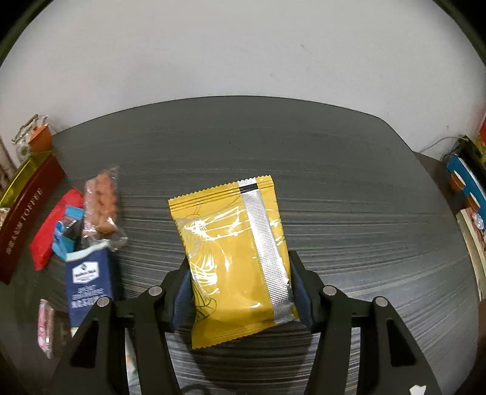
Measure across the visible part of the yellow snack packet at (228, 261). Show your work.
True span ≈ 5.5 cm
Endpoints: (189, 268), (288, 252)
Span in the image = √((288 − 189)² + (268 − 252)²) = 100 px
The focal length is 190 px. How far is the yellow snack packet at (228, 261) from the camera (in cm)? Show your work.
Depth = focal length × true span ÷ span in the image = 190 × 5.5 ÷ 100 = 10.4 cm
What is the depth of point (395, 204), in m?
0.167
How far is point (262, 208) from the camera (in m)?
0.107
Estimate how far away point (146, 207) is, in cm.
16.4
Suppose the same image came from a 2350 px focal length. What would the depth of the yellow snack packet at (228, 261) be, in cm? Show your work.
Depth = focal length × true span ÷ span in the image = 2350 × 5.5 ÷ 100 = 129.2 cm
